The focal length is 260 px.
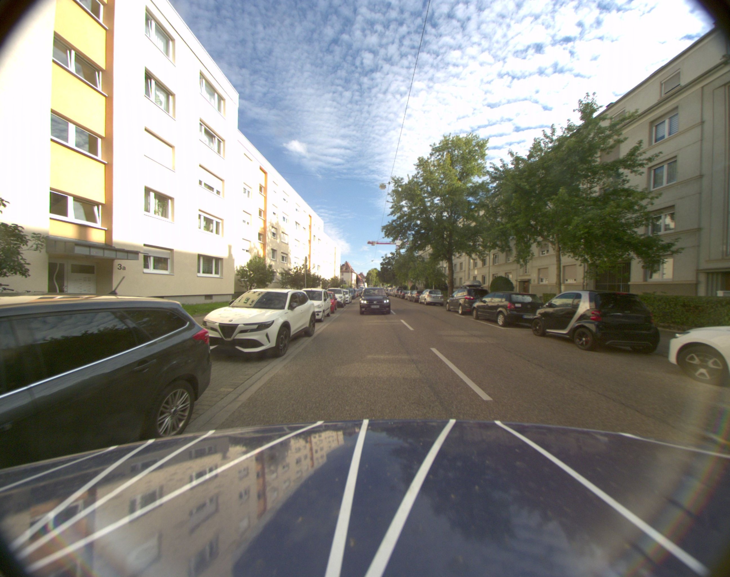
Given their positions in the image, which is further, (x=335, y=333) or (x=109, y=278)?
(x=109, y=278)

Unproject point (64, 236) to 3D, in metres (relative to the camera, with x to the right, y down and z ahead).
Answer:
(-11.07, -2.02, 9.40)

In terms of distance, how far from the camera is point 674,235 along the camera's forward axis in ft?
51.3

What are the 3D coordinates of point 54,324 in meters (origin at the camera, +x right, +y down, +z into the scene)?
(-2.26, 0.24, 1.86)

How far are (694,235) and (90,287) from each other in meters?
30.7

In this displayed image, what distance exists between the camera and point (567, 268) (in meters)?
24.3

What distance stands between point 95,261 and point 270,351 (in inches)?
422

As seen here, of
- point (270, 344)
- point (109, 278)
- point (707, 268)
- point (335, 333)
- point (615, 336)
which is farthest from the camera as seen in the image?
point (707, 268)

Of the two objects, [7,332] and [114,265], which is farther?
[114,265]

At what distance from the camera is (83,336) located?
1.95 metres

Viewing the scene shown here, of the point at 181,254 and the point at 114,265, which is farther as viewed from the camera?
the point at 181,254

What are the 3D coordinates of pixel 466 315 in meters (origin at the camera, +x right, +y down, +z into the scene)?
(6.02, 1.45, 15.41)

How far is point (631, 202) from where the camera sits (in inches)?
417

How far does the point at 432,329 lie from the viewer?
9818 mm

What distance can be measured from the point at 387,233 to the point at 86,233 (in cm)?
2662

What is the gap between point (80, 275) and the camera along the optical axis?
1084cm

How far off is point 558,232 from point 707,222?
9726 mm

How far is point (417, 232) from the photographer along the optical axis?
3073cm

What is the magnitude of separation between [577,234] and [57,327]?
15401 mm

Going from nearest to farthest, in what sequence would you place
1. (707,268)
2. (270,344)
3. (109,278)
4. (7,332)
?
(7,332) < (270,344) < (109,278) < (707,268)

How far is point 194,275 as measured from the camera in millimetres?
15357

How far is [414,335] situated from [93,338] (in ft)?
25.3

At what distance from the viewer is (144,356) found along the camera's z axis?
7.86ft
